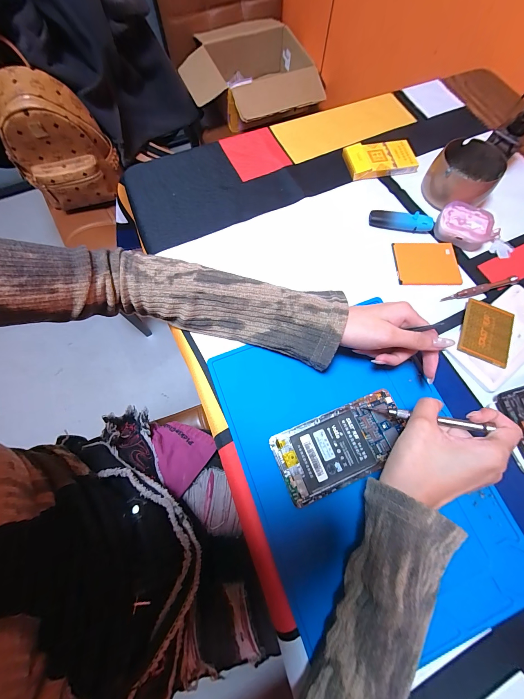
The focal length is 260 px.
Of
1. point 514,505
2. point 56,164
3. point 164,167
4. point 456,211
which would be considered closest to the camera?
point 514,505

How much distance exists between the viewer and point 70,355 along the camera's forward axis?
110.4 centimetres

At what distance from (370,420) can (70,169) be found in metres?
0.860

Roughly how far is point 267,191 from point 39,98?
22.12 inches

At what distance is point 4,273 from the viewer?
201mm

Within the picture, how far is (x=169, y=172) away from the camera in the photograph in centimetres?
40.2

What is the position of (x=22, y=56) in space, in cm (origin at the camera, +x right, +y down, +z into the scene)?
(-47.3, -57.9, 52.1)

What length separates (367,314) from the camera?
0.260 meters

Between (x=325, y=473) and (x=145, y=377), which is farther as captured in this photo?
(x=145, y=377)

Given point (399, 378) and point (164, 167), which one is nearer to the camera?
point (399, 378)

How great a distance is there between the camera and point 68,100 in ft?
1.919

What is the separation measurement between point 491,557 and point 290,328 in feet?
0.944

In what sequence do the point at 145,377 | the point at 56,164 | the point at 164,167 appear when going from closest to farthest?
the point at 164,167, the point at 56,164, the point at 145,377

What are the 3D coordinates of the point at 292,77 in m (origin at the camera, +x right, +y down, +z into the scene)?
(0.090, -0.815, 0.789)

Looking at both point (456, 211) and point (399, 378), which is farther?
point (456, 211)

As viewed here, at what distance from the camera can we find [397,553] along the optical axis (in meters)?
0.196

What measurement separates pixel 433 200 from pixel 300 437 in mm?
390

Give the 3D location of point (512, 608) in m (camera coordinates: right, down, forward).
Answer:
(0.222, 0.230, 0.234)

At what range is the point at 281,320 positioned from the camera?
281 mm

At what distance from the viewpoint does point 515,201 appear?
388 millimetres

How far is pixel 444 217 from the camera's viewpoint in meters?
0.353

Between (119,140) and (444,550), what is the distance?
1.008 meters

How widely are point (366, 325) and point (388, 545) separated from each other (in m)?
0.180
